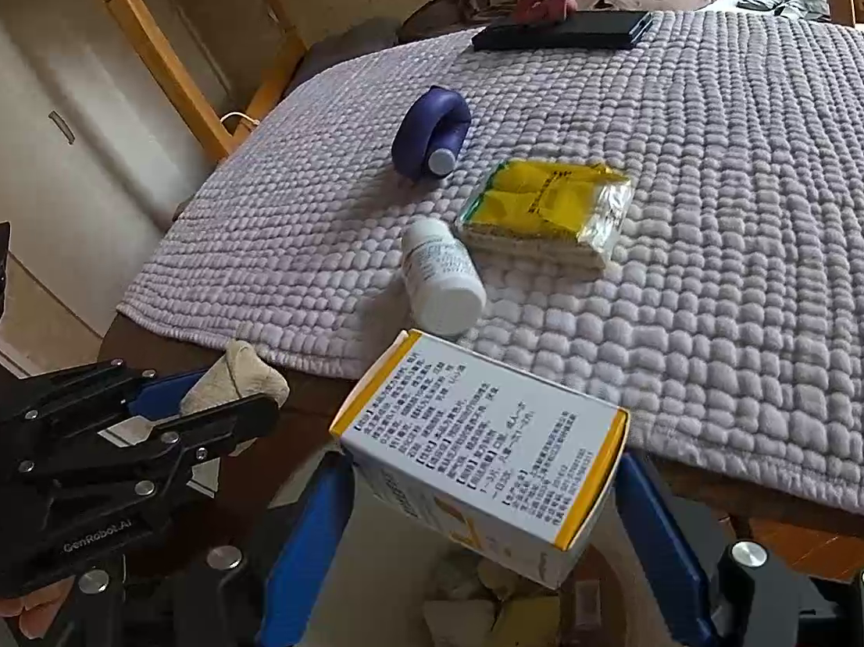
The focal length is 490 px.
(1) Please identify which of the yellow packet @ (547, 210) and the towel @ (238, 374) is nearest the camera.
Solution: The towel is nearer.
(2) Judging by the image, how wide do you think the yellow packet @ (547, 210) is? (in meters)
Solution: About 0.070m.
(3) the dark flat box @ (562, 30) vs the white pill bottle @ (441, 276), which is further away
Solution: The dark flat box is more distant.
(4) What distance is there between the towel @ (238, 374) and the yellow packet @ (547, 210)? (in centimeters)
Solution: Roughly 15.1cm in a straight line.
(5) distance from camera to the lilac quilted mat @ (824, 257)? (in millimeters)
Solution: Roughly 180mm from the viewpoint.
